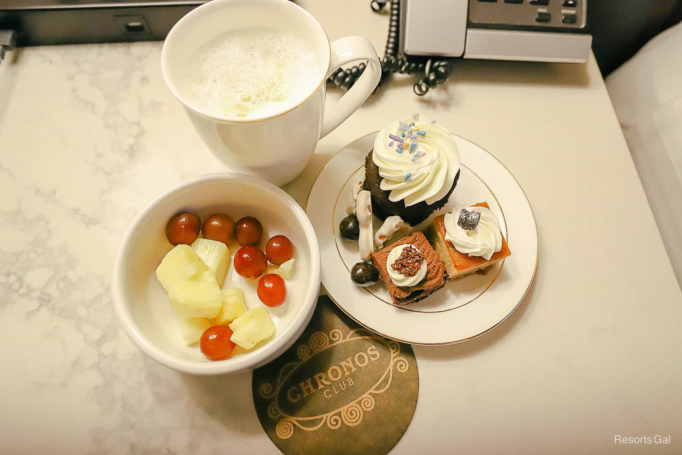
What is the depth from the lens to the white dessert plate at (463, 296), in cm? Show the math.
Opposite edges: (316, 237), (538, 237)
Real size across the view ≈ 13.8 cm
Size in the image = 538 - 316 = 222 px
Focal length ≈ 460 px
Depth = focal length * real size / size in the image = 460 * 13.8 / 222 = 28.6 cm
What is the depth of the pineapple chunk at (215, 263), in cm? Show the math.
Opposite edges: (192, 243), (223, 285)
Real size across the view ≈ 3.1 cm
Size in the image = sqrt((223 - 192)^2 + (285 - 243)^2) = 52 px
Depth = focal length * real size / size in the image = 460 * 3.1 / 52 = 27.4 cm
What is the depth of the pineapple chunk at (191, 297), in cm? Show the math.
Opposite edges: (174, 308), (220, 288)
Real size across the view ≈ 2.7 cm
Size in the image = sqrt((220 - 174)^2 + (308 - 288)^2) = 50 px
Depth = focal length * real size / size in the image = 460 * 2.7 / 50 = 24.8 cm
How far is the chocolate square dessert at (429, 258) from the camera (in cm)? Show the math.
Opposite edges: (396, 241), (425, 297)
Real size across the view ≈ 3.8 cm
Size in the image = sqrt((425 - 396)^2 + (297 - 241)^2) = 63 px
Depth = focal length * real size / size in the image = 460 * 3.8 / 63 = 27.7 cm
